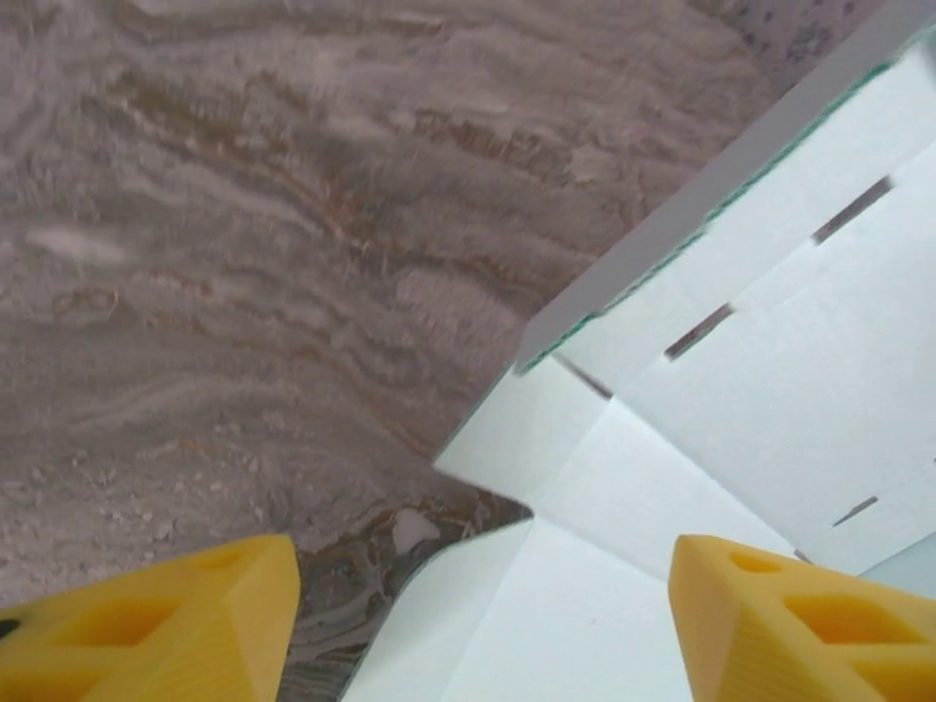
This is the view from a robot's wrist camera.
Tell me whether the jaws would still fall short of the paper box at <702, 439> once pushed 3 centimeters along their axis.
Yes
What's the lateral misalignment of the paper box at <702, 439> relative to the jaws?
Right 6.7 centimeters
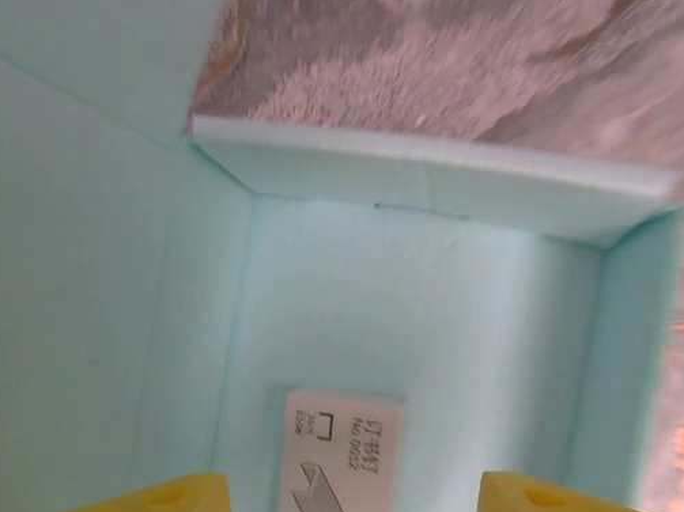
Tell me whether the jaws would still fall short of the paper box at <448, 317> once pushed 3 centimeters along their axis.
Yes
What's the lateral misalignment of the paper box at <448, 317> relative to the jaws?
Right 2.6 centimeters
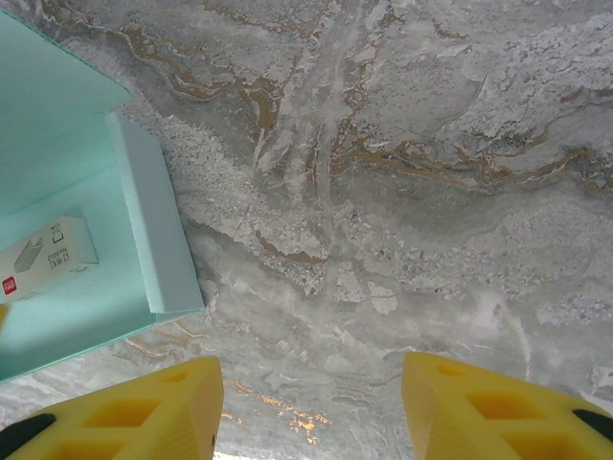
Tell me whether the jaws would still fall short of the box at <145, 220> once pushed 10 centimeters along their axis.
No
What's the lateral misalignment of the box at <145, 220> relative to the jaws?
Left 7.4 centimeters
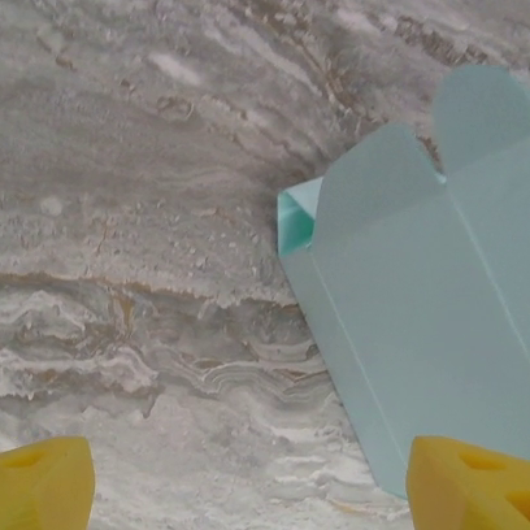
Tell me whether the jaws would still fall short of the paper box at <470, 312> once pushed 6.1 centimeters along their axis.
Yes
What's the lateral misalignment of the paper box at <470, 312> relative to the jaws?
Right 8.4 centimeters
